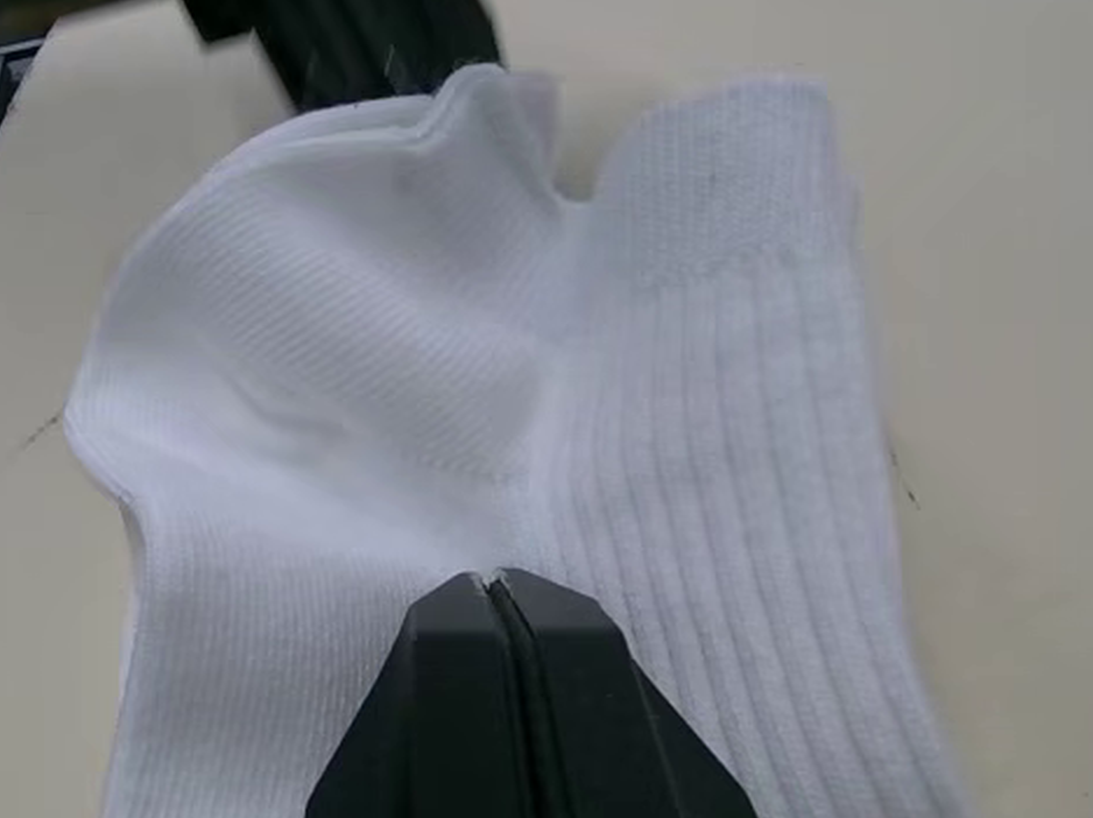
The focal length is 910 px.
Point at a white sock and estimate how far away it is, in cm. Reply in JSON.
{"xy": [383, 369], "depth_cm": 11.6}
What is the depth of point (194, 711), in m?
0.091
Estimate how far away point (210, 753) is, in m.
0.090
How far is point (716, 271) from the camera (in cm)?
10.9
